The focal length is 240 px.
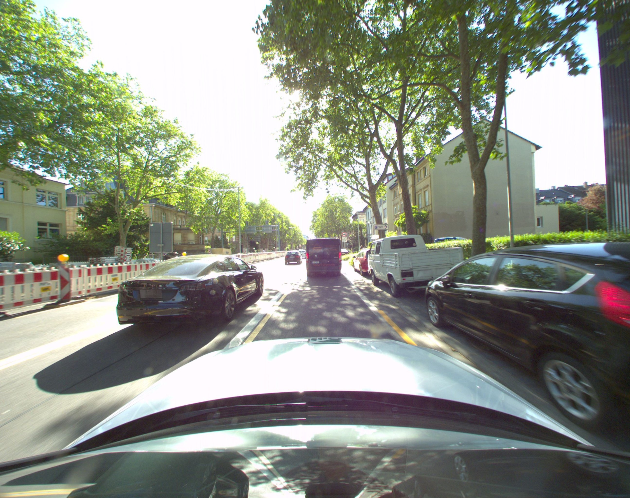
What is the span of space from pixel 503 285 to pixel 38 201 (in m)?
38.7

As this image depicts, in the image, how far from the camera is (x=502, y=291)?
2.66 meters

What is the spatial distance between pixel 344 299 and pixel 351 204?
218ft

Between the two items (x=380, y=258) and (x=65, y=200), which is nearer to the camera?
(x=380, y=258)

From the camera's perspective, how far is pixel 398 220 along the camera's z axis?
31.0 m

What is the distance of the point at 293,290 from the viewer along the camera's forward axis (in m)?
8.87

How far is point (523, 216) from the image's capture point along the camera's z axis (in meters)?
28.2

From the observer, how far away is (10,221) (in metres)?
22.4

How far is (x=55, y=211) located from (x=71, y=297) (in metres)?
29.5

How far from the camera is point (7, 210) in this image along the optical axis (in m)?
22.1

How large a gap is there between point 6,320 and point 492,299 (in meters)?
9.84

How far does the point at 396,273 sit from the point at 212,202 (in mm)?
39912

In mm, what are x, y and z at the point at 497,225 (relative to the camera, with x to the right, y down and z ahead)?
(21334, -2582, 28172)

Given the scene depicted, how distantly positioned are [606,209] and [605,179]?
1.24 m

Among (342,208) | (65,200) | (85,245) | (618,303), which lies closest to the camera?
(618,303)

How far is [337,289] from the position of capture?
8.76m

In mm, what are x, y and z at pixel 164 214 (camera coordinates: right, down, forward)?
(-31272, -6646, 47515)

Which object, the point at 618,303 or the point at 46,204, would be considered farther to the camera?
the point at 46,204

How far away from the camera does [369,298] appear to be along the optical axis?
23.6 feet

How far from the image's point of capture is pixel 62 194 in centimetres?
2696

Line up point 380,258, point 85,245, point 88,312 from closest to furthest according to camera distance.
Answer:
1. point 88,312
2. point 380,258
3. point 85,245

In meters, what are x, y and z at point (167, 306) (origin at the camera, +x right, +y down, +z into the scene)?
(-2.49, 0.94, 3.86)

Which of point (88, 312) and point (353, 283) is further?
point (353, 283)
